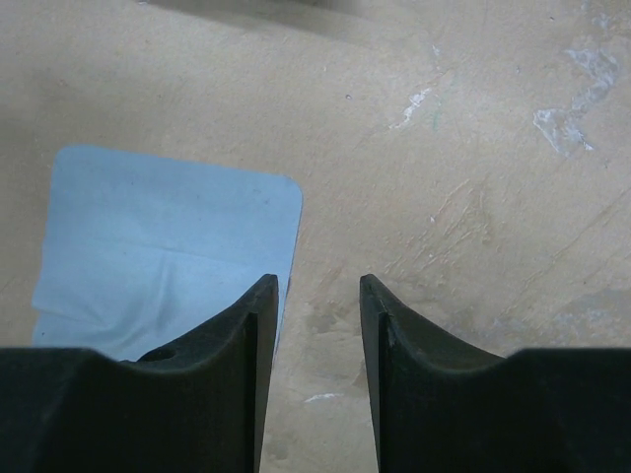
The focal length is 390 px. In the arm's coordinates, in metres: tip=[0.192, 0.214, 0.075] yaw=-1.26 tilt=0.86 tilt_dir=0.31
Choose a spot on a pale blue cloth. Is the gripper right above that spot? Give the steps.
Pale blue cloth: pixel (156, 241)
Where the gripper would land: (320, 266)
Gap right in the image ≈ -0.089 m
Gap up in the image ≈ 0.013 m
Image right, in the arm's axes = (cos(yaw), sin(yaw)) = (cos(-1.26), sin(-1.26)) = (0.306, -0.952)
Image up, in the arm's axes = (-sin(yaw), cos(yaw)) = (0.952, 0.306)
Move = gap right · image right + gap up · image up = -0.089 · (0.306, -0.952) + 0.013 · (0.952, 0.306) = (-0.015, 0.089) m
Goal = tip + move = (0.192, 0.214) + (-0.015, 0.089) = (0.177, 0.303) m
Distance to move = √((-0.015)² + 0.089²) = 0.090 m
Lined up (within 0.02 m)? 0.090 ≥ 0.02, so no
